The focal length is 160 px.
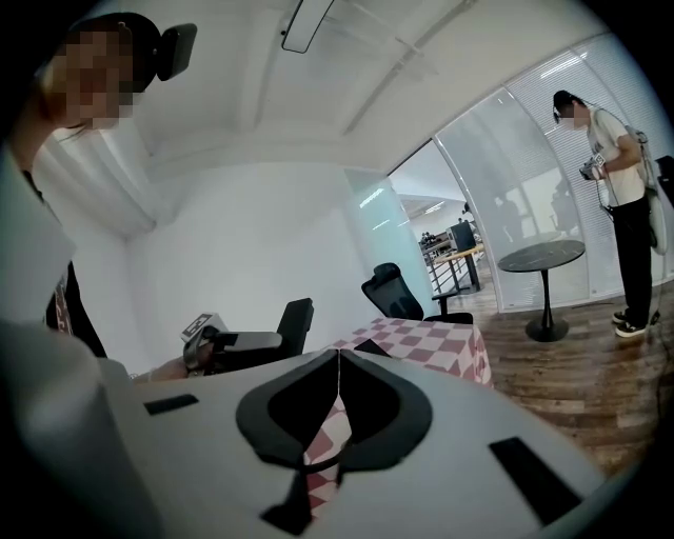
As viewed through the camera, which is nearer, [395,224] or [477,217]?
[477,217]

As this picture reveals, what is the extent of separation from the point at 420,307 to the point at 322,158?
211.0 centimetres

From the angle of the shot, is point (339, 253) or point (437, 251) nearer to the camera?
point (339, 253)

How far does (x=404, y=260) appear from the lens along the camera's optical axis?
6.759ft

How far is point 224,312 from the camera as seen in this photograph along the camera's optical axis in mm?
1066

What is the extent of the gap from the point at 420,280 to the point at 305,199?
1.852 metres

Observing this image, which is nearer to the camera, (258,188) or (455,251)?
(258,188)

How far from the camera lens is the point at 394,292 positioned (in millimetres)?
1400

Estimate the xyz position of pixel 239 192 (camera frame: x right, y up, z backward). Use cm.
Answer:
(-92.7, 72.5, -127.3)

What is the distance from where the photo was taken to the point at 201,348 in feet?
0.544

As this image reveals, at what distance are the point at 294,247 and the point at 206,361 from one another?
133.2cm

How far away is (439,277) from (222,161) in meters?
3.953

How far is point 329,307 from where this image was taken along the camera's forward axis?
1.479m

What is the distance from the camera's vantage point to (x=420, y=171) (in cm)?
208.6

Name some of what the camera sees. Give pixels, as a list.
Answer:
- person (620, 200)
- wooden floor (589, 391)
- small round table (543, 259)

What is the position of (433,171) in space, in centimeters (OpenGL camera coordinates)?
(146.5, 151.7, -202.1)

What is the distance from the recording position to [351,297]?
1.613 metres

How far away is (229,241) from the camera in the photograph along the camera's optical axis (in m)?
1.171
